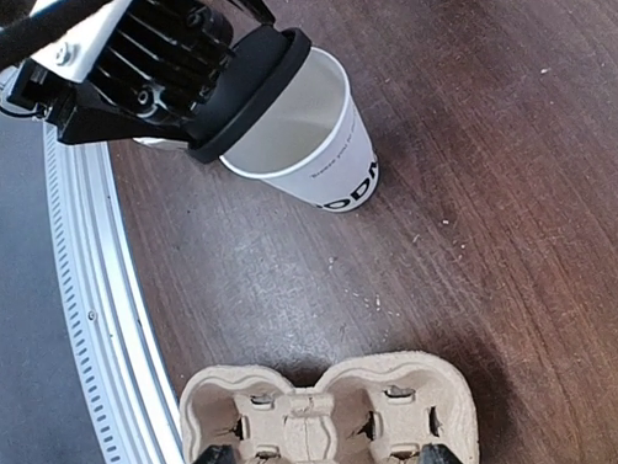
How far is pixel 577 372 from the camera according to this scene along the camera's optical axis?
0.748ft

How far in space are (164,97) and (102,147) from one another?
37.3cm

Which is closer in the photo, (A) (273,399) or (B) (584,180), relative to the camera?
(B) (584,180)

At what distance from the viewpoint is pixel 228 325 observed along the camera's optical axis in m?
0.340

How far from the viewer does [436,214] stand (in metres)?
0.293

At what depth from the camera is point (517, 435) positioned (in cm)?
23.4

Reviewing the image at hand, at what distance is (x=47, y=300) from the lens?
447 millimetres

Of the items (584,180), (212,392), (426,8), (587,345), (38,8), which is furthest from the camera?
(426,8)

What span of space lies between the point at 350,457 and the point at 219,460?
0.665ft

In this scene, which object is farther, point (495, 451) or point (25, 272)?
point (25, 272)

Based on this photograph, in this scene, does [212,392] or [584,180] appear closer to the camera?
[584,180]

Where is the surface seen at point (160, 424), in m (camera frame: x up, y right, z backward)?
(-0.177, -0.139, -0.344)

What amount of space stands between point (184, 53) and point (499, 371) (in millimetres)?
261

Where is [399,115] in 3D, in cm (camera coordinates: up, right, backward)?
(9.4, 7.2, -32.2)

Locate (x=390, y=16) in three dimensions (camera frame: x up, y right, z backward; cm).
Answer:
(20.0, 7.5, -34.9)

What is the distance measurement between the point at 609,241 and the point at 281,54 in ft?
0.801

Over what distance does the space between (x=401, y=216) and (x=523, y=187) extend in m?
0.093

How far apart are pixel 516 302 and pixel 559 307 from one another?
1.23 inches

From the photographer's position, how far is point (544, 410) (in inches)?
9.09

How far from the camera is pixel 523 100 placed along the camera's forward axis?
0.284 m

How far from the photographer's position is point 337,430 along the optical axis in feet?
0.813

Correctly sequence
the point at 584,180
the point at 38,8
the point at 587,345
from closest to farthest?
the point at 38,8, the point at 587,345, the point at 584,180

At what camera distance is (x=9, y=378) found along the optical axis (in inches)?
18.08
